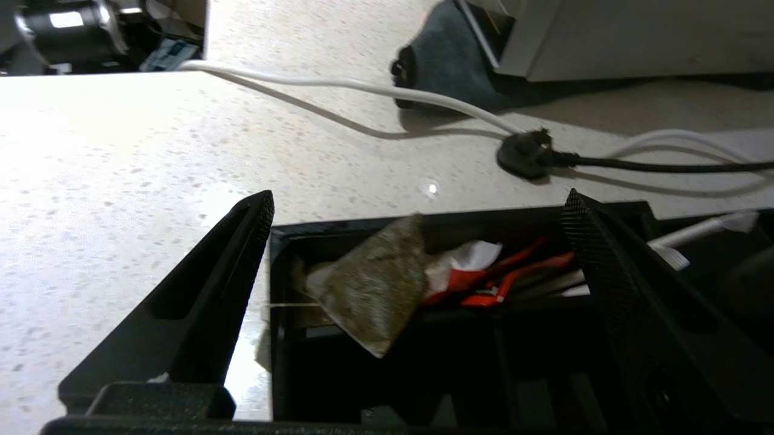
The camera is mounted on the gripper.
Operator: If you cut the photo in half but wanted to keep the black plug, which half would you throw away, right or left?
Robot: Left.
Operator: Which side of the frame should the arm head for if it wants to touch the black plug: left or right?
Robot: Right.
